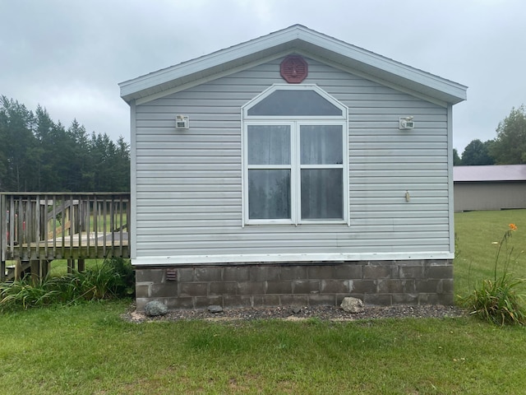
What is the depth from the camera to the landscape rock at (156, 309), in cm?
457.0
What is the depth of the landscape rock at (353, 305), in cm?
469.5
